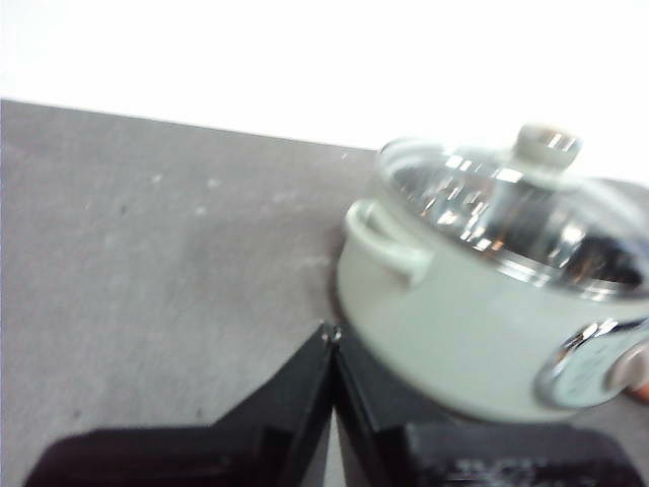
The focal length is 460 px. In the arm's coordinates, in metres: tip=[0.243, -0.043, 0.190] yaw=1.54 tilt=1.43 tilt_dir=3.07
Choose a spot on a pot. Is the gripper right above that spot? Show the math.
Pot: at (455, 325)
Going straight down, the gripper lands: below the picture
Gap right in the picture ~ 0.104 m
Gap up in the picture ~ 0.135 m
Picture right, in the arm's axes = (cos(yaw), sin(yaw)) = (cos(1.54), sin(1.54)) = (0.031, 1.000)
Picture up, in the arm's axes = (-sin(yaw), cos(yaw)) = (-1.000, 0.031)
Move = gap right * picture right + gap up * picture up = 0.104 * (0.031, 1.000) + 0.135 * (-1.000, 0.031) = (-0.132, 0.108) m
Target = tip + move = (0.243, -0.043) + (-0.132, 0.108) = (0.111, 0.065) m
Distance to move = sqrt((-0.132)**2 + 0.108**2) = 0.171 m
Lined up (within 0.02 m)? 0.171 >= 0.02, so no
